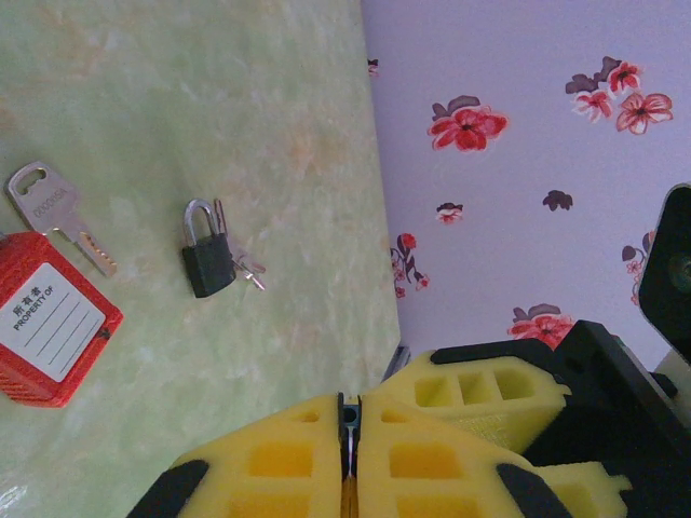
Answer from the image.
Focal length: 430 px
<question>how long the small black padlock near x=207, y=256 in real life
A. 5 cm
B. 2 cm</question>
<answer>A</answer>
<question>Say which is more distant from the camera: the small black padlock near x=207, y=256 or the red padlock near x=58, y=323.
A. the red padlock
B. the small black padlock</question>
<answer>B</answer>
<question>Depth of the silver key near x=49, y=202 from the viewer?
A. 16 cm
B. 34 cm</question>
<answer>A</answer>
